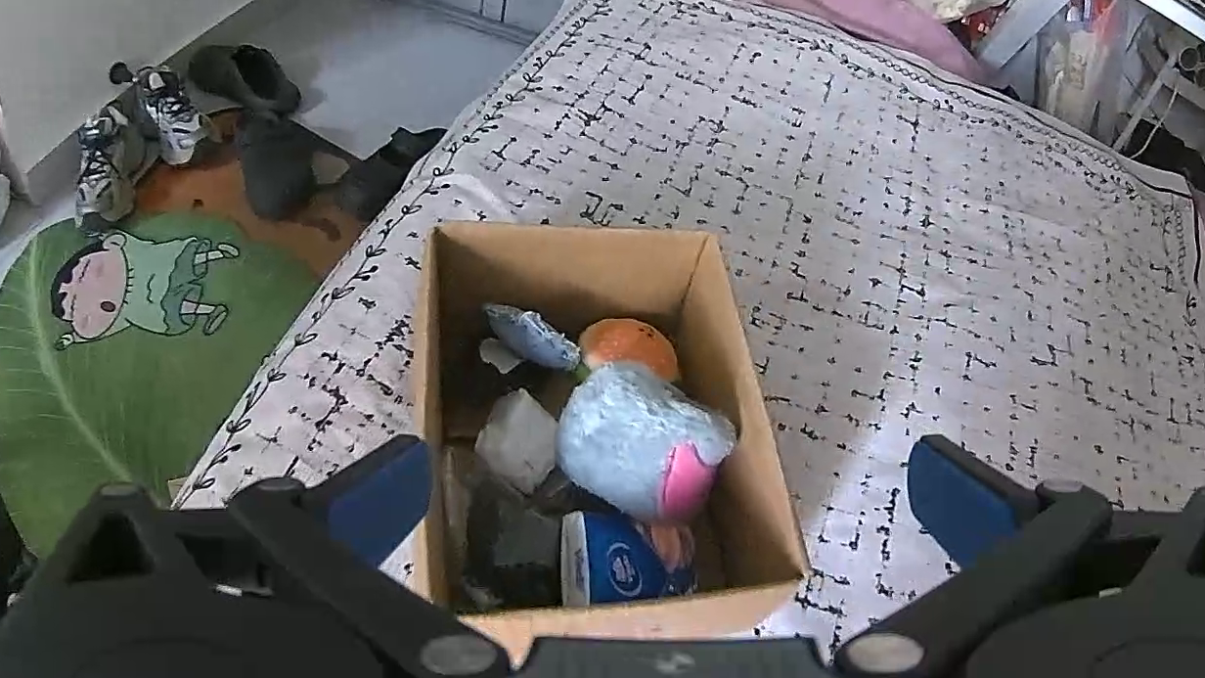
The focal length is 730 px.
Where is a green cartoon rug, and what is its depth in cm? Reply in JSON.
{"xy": [128, 340], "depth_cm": 82.6}
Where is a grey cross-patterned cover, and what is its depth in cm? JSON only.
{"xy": [943, 261], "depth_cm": 58.0}
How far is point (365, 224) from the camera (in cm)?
108.6
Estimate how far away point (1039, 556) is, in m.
0.074
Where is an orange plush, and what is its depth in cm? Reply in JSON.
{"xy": [606, 340], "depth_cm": 41.2}
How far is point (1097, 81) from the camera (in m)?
1.066
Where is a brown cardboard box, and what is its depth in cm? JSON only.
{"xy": [666, 279], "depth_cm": 42.2}
